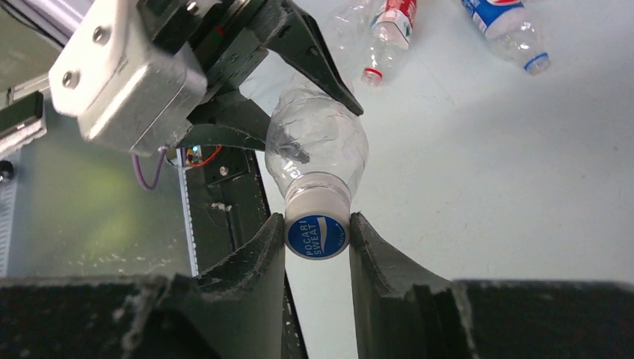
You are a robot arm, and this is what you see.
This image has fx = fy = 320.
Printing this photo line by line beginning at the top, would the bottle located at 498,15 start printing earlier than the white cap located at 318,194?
Yes.
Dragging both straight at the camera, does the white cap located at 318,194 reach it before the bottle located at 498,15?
Yes.
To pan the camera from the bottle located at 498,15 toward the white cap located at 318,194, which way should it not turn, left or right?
Right.
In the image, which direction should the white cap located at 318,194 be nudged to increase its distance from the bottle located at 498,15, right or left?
Left.
